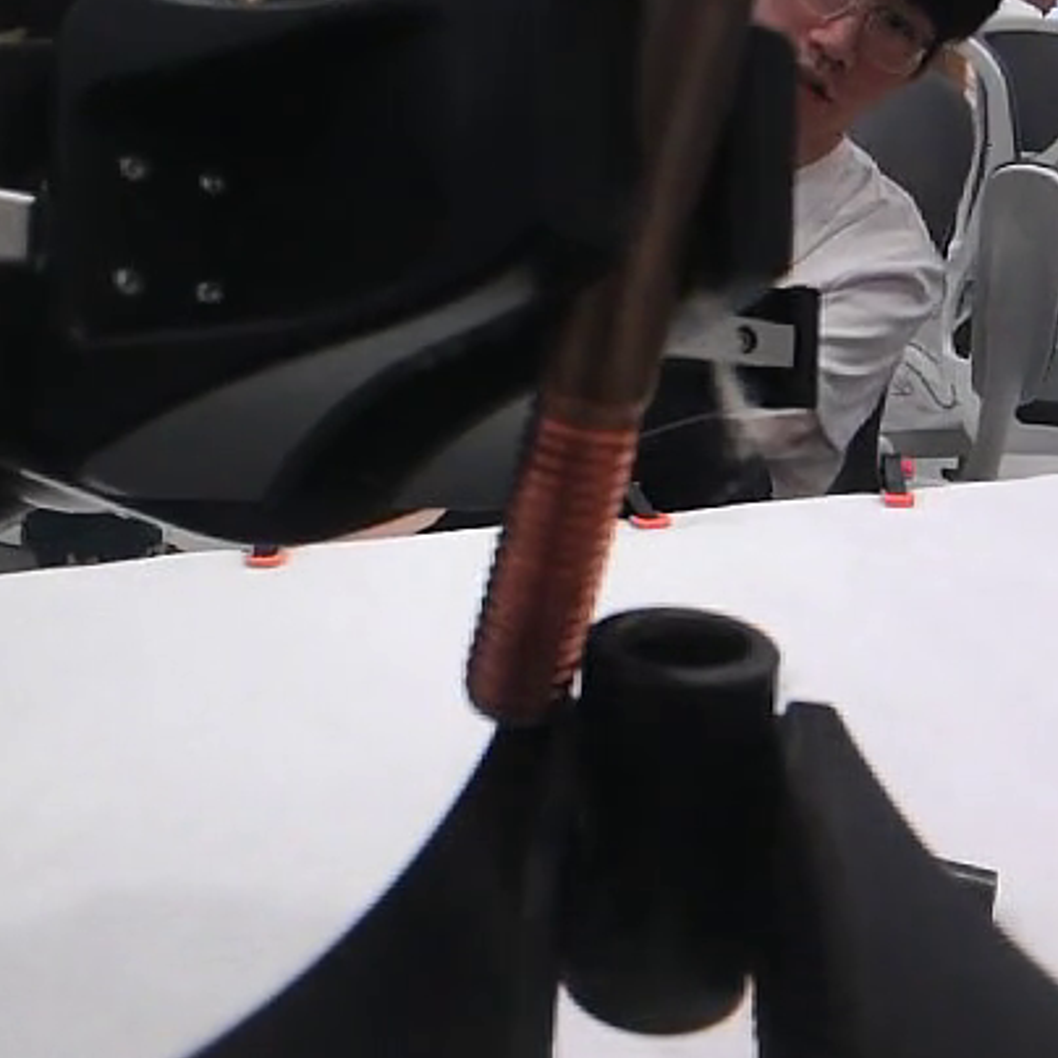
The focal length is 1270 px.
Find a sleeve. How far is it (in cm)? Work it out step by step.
Position in the image: (666, 802)
Opposite edges: (653, 1035), (691, 608)
Apparent size = sqrt((691 - 653)^2 + (1035 - 608)^2) = 429 px
True size ≈ 3.5 cm
Depth = focal length * true size / apparent size = 1270 * 3.5 / 429 = 10.4 cm
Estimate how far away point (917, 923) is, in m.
0.081
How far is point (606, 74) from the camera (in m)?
0.092
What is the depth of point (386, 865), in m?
0.409
